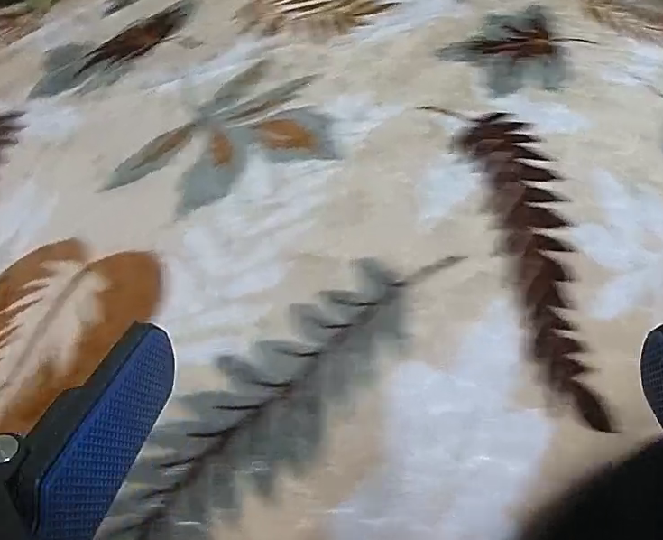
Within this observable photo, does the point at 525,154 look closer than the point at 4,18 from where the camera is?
Yes

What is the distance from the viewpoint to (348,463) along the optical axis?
0.219m

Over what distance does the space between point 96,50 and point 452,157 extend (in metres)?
0.332

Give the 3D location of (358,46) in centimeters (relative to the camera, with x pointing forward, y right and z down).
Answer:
(43.3, 2.0, -18.4)

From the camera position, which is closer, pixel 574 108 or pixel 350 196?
pixel 350 196

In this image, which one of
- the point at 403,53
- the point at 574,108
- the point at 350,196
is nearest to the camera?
the point at 350,196

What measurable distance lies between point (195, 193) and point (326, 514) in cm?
20.3

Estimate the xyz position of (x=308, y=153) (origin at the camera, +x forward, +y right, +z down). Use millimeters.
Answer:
(347, -15, -74)

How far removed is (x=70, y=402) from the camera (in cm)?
8.8

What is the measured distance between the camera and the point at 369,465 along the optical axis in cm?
21.9

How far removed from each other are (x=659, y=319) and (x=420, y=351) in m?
0.127

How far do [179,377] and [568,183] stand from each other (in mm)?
244

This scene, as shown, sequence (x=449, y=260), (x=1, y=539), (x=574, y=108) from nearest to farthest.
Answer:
(x=1, y=539) < (x=449, y=260) < (x=574, y=108)

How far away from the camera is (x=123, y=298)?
0.898ft

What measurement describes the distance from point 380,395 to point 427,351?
0.100ft

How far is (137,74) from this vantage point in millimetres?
417

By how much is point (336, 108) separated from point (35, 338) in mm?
249

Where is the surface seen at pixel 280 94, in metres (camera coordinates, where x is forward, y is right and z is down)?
(0.392, -0.040, -0.127)

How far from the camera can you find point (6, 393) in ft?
0.760

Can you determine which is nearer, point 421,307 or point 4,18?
point 421,307

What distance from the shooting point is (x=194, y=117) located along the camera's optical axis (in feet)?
1.235

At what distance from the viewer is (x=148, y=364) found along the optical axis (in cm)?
10.9

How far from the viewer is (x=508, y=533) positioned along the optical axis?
20.3 centimetres
